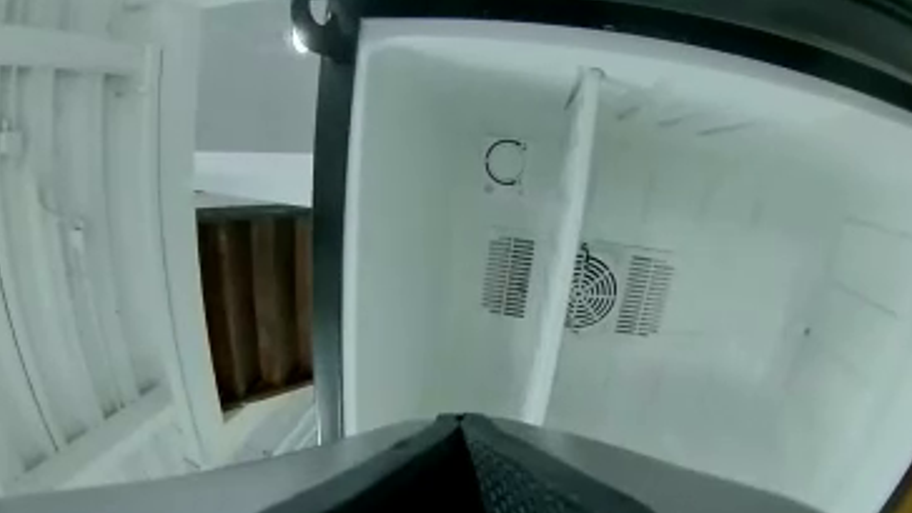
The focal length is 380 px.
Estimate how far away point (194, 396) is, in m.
1.628
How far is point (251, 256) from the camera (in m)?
2.063
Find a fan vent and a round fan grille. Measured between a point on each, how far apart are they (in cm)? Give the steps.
Fan vent: pixel (507, 286), depth ≈ 39.5 cm
Round fan grille: pixel (590, 281), depth ≈ 37.4 cm
Offset in the image plane ≈ 8.3 cm
Depth offset = 39.5 - 37.4 = 2.1 cm
Distance = √(offset in the image plane² + depth offset²) = √(8.3² + 2.1²) = 8.6 cm
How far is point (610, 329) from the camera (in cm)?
38.0
